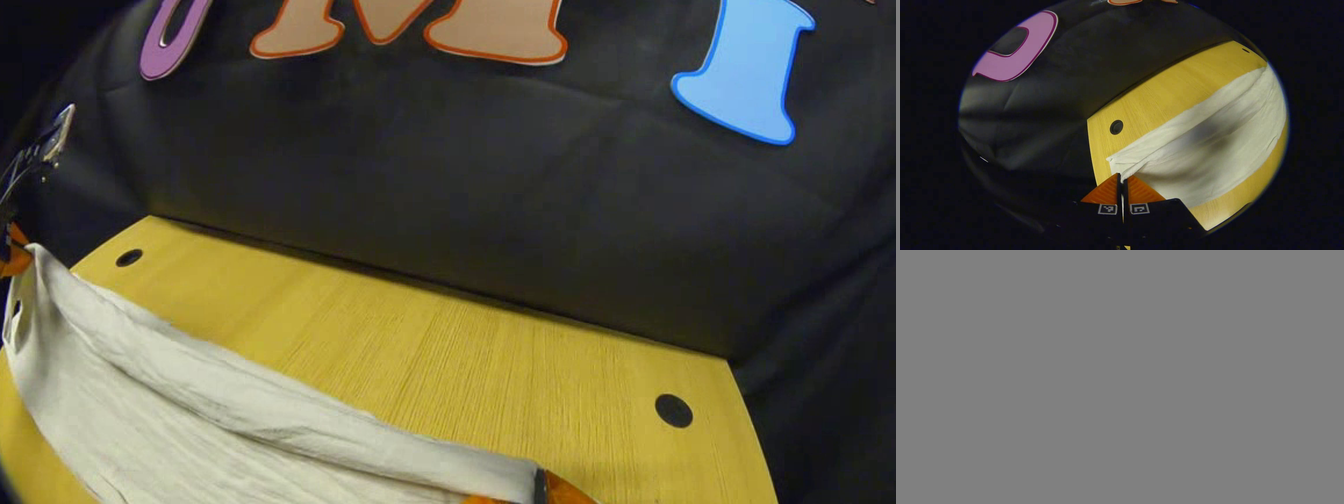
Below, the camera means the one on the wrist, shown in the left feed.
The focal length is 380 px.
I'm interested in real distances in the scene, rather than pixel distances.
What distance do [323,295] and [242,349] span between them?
0.126 meters

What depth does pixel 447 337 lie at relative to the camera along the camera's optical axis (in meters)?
0.392

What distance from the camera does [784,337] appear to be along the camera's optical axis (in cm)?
36.6

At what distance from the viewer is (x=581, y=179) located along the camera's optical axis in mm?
342

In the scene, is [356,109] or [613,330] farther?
[613,330]

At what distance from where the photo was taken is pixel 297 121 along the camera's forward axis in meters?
0.358

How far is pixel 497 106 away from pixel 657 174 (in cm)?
17.1

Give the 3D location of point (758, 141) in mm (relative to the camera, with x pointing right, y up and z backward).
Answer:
(311, 158, -277)

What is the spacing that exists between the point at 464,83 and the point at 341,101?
0.405 feet

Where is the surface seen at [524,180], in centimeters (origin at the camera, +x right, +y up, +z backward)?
(7.1, 8.1, -35.3)

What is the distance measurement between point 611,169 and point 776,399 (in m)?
0.551

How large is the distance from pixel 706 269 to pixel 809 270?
6.84 inches

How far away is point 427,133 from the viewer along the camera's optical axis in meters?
0.346

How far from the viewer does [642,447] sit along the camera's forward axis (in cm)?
27.6

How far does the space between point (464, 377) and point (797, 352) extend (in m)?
0.524

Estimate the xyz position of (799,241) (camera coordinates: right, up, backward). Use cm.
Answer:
(41.3, 4.2, -30.2)

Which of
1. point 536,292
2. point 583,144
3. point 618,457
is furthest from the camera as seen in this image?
point 536,292

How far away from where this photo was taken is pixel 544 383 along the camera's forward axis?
0.343 m

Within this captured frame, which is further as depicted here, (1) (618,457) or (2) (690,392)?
(2) (690,392)

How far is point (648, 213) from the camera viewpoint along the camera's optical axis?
339 mm

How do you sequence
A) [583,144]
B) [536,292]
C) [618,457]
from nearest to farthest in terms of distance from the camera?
[618,457], [583,144], [536,292]

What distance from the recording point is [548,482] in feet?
0.353
